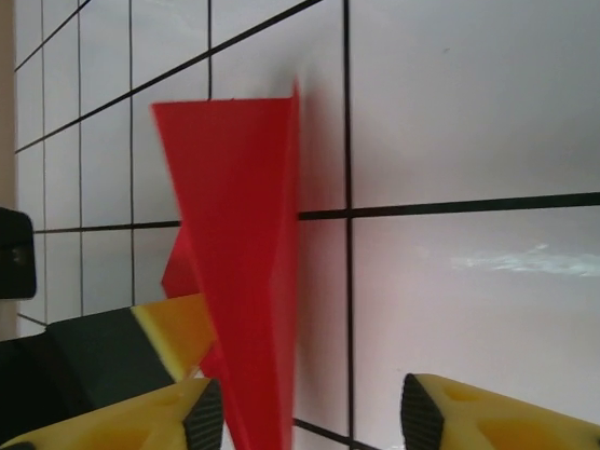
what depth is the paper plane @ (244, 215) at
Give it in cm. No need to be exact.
17 centimetres
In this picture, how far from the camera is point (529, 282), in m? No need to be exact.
0.14 metres
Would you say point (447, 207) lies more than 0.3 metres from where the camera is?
Nope
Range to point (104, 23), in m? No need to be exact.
0.36 metres
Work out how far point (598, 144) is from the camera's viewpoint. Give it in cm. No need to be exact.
12 centimetres
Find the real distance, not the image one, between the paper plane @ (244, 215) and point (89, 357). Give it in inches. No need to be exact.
3 inches
